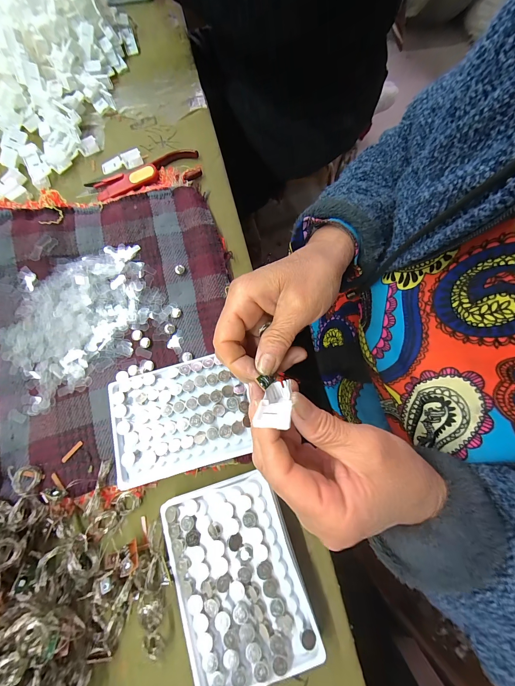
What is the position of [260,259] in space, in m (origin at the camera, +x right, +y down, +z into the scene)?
(0.009, -0.360, 1.105)

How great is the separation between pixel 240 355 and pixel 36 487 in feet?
0.716

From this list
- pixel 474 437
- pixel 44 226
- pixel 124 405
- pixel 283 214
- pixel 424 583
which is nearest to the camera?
pixel 424 583

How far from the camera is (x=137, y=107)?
382 millimetres

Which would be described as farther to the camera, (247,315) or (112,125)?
(112,125)

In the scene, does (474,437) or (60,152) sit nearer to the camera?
(474,437)

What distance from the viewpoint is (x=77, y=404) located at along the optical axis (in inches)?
9.93

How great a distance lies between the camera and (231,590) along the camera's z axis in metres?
0.212

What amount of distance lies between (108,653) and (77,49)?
29.01 inches

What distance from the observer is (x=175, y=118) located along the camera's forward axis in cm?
37.2

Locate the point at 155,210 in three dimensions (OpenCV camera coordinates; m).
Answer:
(-0.125, -0.163, 0.308)

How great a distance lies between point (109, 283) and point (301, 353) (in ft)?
0.720

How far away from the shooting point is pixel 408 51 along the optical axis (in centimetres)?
149.8

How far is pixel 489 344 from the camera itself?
0.190m

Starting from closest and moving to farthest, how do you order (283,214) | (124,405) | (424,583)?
(424,583) → (124,405) → (283,214)

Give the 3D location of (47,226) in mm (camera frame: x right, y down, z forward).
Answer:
(-238, -133, 281)

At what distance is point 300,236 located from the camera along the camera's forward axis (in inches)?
9.70

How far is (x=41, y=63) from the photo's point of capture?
1.183 ft

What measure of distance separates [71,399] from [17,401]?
0.054 metres

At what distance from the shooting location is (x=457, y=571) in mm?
170

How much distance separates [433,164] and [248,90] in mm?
513

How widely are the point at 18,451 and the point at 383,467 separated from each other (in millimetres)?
308

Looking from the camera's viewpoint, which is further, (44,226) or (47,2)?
(47,2)
